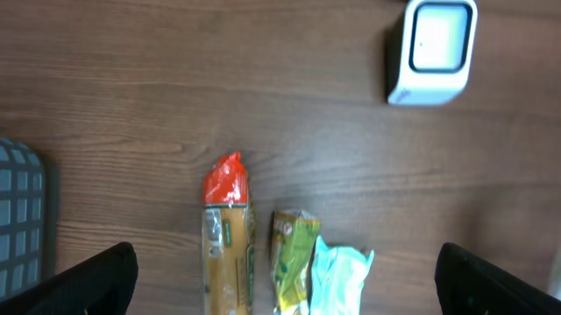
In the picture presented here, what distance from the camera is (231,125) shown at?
411mm

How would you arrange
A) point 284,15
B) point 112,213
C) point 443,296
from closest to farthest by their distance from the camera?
1. point 443,296
2. point 112,213
3. point 284,15

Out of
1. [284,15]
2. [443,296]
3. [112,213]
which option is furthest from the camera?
[284,15]

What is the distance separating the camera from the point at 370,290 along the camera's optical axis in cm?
39.0

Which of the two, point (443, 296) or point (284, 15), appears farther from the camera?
point (284, 15)

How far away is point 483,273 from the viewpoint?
69mm

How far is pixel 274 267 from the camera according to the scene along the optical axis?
340 millimetres

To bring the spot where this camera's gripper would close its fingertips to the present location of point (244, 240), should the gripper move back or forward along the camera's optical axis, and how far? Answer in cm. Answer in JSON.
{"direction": "forward", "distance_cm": 25.6}

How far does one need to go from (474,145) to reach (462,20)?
177 millimetres

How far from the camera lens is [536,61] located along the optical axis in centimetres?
43.0

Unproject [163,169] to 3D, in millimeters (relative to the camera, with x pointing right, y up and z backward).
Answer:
(-168, -15, -403)

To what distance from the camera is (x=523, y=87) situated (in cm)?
42.6

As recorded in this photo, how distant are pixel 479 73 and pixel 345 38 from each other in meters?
0.209

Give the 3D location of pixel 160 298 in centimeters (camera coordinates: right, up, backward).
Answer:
(-16.5, -19.1, -38.4)

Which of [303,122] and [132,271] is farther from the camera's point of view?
[303,122]

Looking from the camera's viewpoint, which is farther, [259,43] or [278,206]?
[259,43]

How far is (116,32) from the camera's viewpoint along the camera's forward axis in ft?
1.390

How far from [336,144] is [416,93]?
126mm

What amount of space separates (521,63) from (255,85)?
1.334ft

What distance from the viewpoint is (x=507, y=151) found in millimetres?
415

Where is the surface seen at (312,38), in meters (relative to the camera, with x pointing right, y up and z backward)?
(0.045, 0.182, -0.428)

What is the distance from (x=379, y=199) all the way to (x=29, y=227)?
440 mm

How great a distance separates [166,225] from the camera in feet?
1.293

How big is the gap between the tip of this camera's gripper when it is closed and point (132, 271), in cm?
4.9

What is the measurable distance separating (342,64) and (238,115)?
17.2 centimetres

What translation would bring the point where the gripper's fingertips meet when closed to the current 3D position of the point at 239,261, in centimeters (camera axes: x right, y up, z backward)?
(-5.0, -9.0, -24.8)

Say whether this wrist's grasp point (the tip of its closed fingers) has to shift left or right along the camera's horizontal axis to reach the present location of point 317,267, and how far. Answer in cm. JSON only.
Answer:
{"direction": "right", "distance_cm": 4.6}
